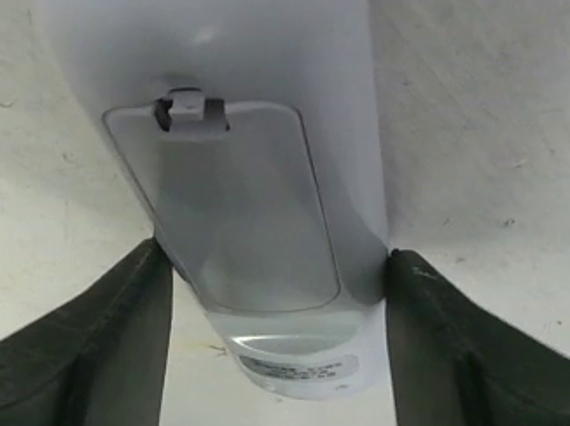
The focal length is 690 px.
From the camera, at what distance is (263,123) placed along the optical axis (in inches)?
4.07

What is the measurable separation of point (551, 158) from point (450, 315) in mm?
45

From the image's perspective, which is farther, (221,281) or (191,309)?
(191,309)

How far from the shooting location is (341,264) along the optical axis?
135 millimetres

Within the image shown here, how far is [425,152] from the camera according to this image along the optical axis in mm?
129

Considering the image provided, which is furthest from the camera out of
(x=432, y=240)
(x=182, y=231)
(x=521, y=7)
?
(x=432, y=240)

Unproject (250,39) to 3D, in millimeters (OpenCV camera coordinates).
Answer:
(-5, -23, 92)

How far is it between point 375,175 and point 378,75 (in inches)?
0.80

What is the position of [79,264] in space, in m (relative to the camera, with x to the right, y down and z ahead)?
(-0.051, 0.013, 0.173)

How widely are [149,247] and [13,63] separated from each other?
44mm

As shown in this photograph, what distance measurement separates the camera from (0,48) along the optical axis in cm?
11.2

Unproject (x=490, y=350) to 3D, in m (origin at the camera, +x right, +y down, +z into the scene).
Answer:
(0.026, 0.017, 0.088)

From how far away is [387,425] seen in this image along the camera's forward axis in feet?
0.874

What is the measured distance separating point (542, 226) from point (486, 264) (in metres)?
0.019

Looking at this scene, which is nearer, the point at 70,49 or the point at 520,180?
the point at 70,49

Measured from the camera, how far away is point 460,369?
8.3 cm

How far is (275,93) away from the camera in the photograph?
0.323ft

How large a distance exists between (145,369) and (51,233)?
0.191ft

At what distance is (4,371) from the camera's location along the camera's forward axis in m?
0.079

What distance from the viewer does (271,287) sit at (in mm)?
140

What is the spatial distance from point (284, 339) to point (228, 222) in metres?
0.042

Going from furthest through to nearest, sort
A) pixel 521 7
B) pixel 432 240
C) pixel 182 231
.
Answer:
pixel 432 240
pixel 182 231
pixel 521 7

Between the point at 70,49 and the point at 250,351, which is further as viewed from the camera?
the point at 250,351
